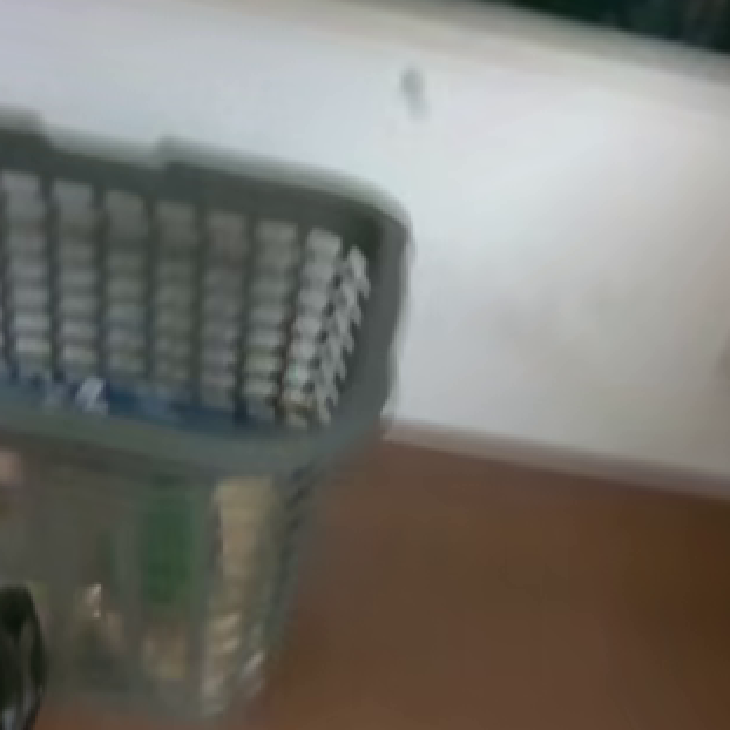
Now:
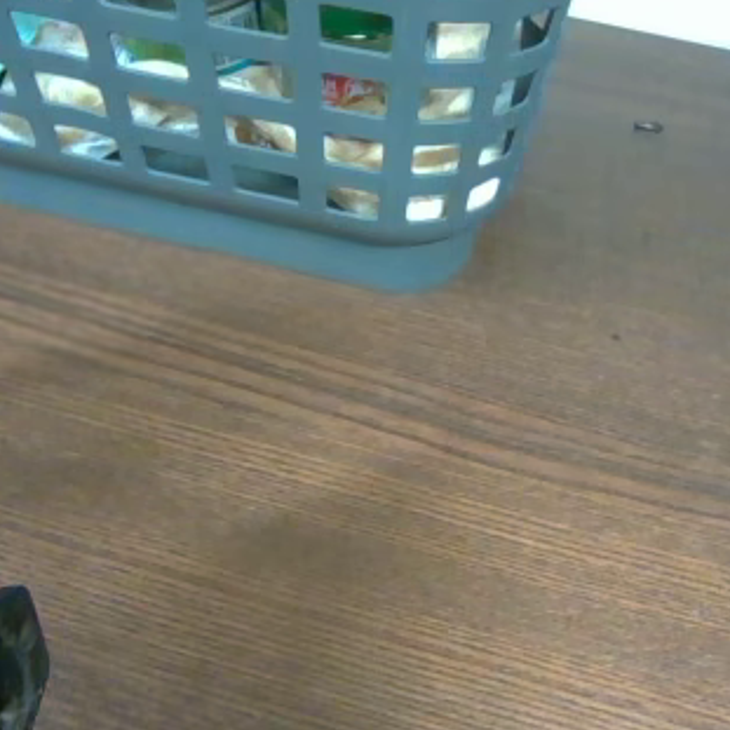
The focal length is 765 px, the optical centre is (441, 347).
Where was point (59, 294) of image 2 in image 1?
out of view
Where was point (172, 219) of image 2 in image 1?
hidden
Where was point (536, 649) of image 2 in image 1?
out of view
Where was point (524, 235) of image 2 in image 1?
[291, 654]
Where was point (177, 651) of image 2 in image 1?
out of view
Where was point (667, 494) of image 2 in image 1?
out of view
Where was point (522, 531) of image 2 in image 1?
out of view
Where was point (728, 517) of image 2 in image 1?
out of view
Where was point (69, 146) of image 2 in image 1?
out of view
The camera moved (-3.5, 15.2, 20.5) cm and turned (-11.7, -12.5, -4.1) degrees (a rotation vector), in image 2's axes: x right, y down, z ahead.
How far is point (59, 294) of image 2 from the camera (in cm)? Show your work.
Match in image 1: out of view, so can't triangulate
Depth by eye ≈ 31.2 cm
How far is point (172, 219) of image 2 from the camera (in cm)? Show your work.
Match in image 1: hidden, so can't triangulate
Depth by eye ≈ 33.7 cm
